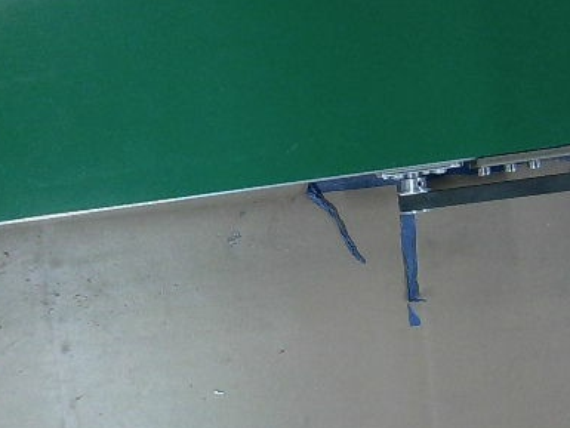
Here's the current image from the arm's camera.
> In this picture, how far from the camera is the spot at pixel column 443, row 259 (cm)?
It's about 46.2 cm away.
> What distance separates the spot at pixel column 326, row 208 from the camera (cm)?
I'd estimate 46.7 cm.
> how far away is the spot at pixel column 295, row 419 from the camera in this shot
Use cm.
That's 47.1 cm.
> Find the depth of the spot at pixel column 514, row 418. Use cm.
Approximately 46.1 cm.
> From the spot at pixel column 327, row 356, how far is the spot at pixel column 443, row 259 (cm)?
roughly 10.2 cm
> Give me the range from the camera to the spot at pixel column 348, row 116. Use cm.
39.4 cm.
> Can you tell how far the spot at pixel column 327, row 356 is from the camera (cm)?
Looks like 46.9 cm.
